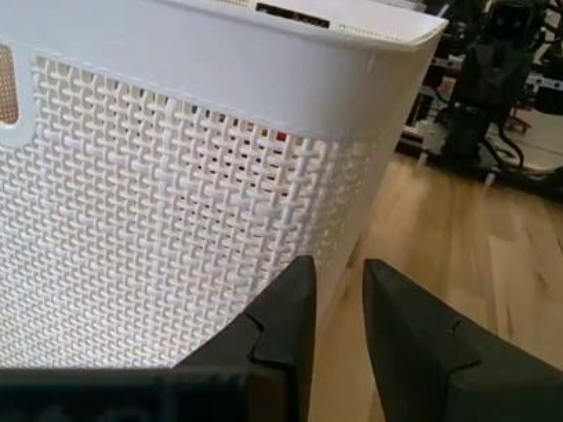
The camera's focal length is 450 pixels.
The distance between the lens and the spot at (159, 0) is 10 cm.
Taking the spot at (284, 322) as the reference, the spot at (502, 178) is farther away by 62 cm.
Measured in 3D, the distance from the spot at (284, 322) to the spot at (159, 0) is 8 cm.
